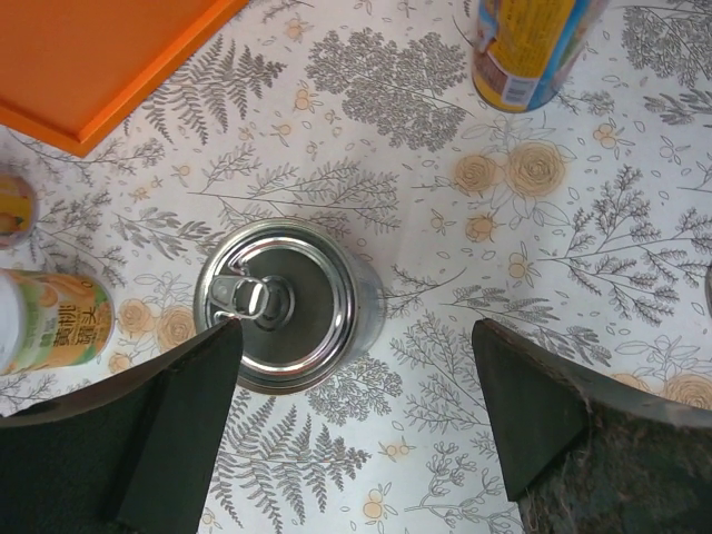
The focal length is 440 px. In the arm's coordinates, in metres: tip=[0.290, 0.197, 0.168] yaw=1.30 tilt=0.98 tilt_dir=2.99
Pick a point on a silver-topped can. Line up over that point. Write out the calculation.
Silver-topped can: at (305, 297)
Spot straight below the gripper: (401, 321)
Offset right in the picture ≈ -0.037 m
Offset up in the picture ≈ 0.013 m
Picture right, in the arm's axes = (cos(yaw), sin(yaw)) = (cos(1.30), sin(1.30)) = (0.267, 0.964)
Picture up, in the arm's axes = (-sin(yaw), cos(yaw)) = (-0.964, 0.267)
Move = offset right * picture right + offset up * picture up = -0.037 * (0.267, 0.964) + 0.013 * (-0.964, 0.267) = (-0.022, -0.032) m
Goal = tip + move = (0.290, 0.197) + (-0.022, -0.032) = (0.268, 0.165) m
Length of the move = sqrt((-0.022)^2 + (-0.032)^2) = 0.039 m
Lined up already (within 0.02 m)? 0.039 >= 0.02, so no
